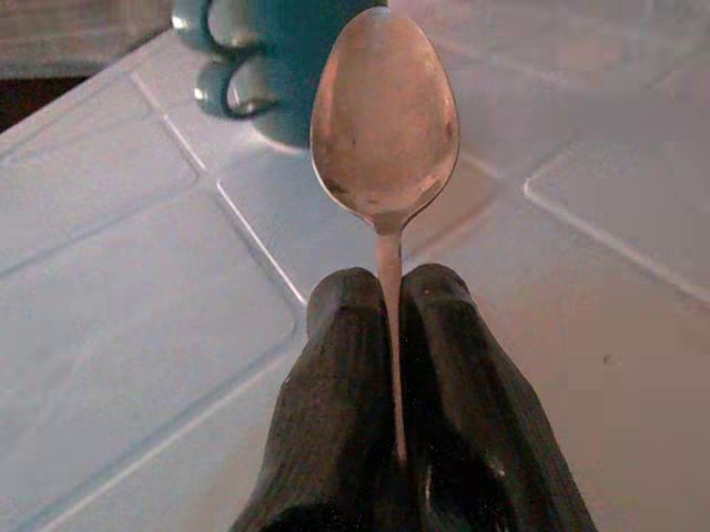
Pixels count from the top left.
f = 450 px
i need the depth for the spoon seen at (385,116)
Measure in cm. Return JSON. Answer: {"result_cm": 12.0}
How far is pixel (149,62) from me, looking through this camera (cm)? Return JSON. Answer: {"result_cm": 33.3}
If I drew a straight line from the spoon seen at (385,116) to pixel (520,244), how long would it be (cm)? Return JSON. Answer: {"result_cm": 6.4}
